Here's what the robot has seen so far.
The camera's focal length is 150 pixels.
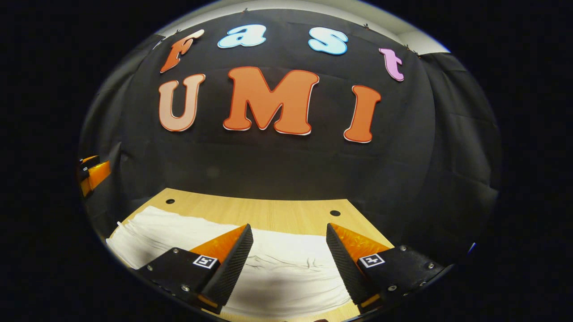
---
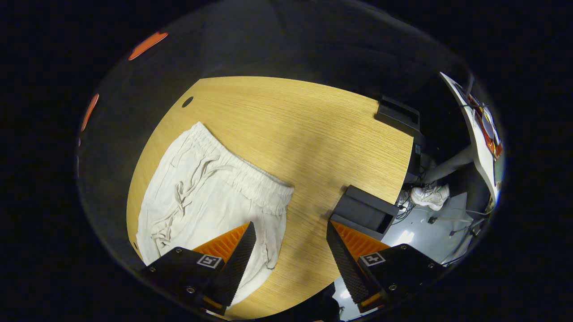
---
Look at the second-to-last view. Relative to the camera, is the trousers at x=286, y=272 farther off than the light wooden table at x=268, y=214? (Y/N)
N.

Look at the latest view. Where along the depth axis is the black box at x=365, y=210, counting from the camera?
Seen from the camera, the black box at x=365, y=210 lies at a depth of 5.9 in.

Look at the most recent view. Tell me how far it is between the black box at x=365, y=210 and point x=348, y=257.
A string stretched from the black box at x=365, y=210 to point x=348, y=257 would measure 3.6 in.

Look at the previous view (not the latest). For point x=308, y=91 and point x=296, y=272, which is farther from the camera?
Of the pair point x=308, y=91 and point x=296, y=272, the one farther out is point x=308, y=91.

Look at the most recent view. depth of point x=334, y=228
The picture puts point x=334, y=228 at a depth of 4.9 in.

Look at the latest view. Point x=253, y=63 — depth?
Point x=253, y=63 appears at a camera distance of 10.2 in.

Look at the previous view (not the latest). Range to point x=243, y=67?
Measured from the camera, point x=243, y=67 is 17.0 in away.

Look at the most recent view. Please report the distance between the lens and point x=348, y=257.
Point x=348, y=257 sits 2.9 in from the camera.

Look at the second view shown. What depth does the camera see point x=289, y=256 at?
The range from the camera to point x=289, y=256 is 6.0 in.

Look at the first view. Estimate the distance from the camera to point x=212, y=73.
Looking through the camera, point x=212, y=73 is about 16.5 in away.

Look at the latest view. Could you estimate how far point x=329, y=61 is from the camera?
The range from the camera to point x=329, y=61 is 6.9 in.

